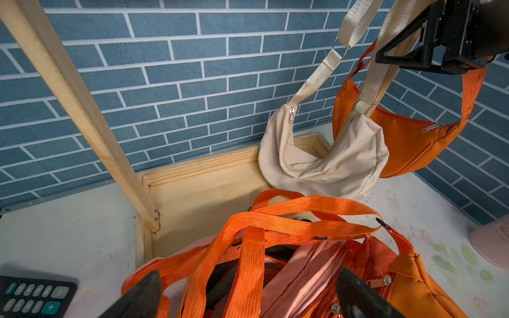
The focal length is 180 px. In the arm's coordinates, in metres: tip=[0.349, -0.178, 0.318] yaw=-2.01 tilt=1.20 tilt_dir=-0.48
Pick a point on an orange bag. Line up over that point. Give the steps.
Orange bag: pixel (412, 292)
Spot straight below the gripper: (235, 309)
Gap right in the picture ≈ 0.180 m
Gap up in the picture ≈ 0.007 m
Picture right, in the arm's axes = (cos(yaw), sin(yaw)) = (cos(-2.01), sin(-2.01)) = (-0.425, -0.905)
Picture up, in the arm's axes = (-sin(yaw), cos(yaw)) = (0.905, -0.425)
Move = gap right × picture right + gap up × picture up = 0.180 × (-0.425, -0.905) + 0.007 × (0.905, -0.425) = (-0.070, -0.166) m
New position = tip + move = (0.349, -0.178) + (-0.070, -0.166) = (0.279, -0.344) m
Length of the move = √((-0.070)² + (-0.166)²) = 0.180 m
Lined up before moving (within 0.02 m)? 0.180 ≥ 0.02, so no
